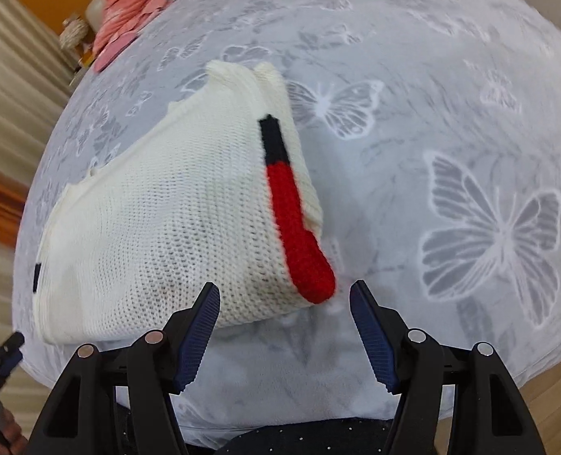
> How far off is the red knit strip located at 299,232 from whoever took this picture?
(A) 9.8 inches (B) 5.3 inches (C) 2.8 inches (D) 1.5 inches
B
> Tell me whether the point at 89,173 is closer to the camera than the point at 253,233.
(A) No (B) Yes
A
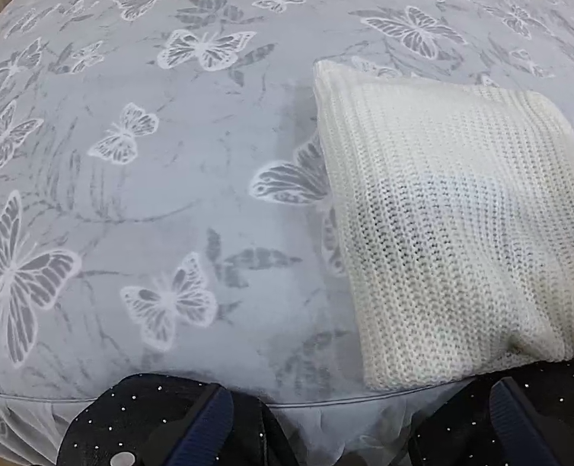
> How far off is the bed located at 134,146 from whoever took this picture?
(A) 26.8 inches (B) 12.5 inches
B
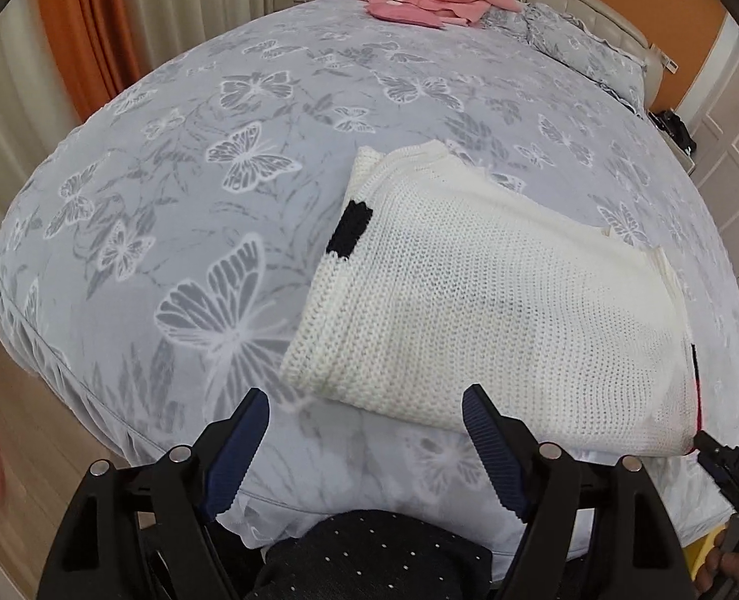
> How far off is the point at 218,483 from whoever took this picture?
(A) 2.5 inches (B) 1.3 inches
A
